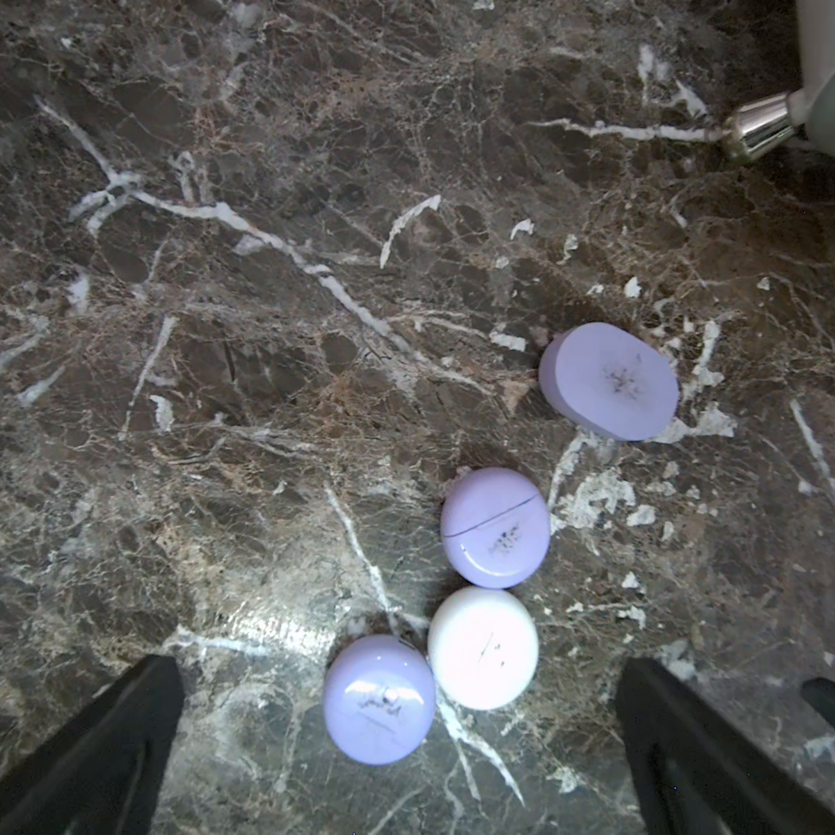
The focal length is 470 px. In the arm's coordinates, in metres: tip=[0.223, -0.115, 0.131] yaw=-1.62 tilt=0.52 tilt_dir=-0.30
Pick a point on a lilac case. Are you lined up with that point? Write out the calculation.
Lilac case: pixel (493, 517)
Spot straight below the gripper: (360, 543)
Gap right in the picture: about 0.054 m
Gap up in the picture: about 0.013 m
Picture right, in the arm's axes = (cos(yaw), sin(yaw)) = (cos(-1.62), sin(-1.62)) = (-0.049, -0.999)
Picture up, in the arm's axes = (-sin(yaw), cos(yaw)) = (0.999, -0.049)
Move = gap right * picture right + gap up * picture up = 0.054 * (-0.049, -0.999) + 0.013 * (0.999, -0.049) = (0.010, -0.055) m
Goal = tip + move = (0.223, -0.115) + (0.010, -0.055) = (0.233, -0.170) m
Distance to move = sqrt(0.010^2 + (-0.055)^2) = 0.056 m
Lined up (within 0.02 m)? 0.056 >= 0.02, so no
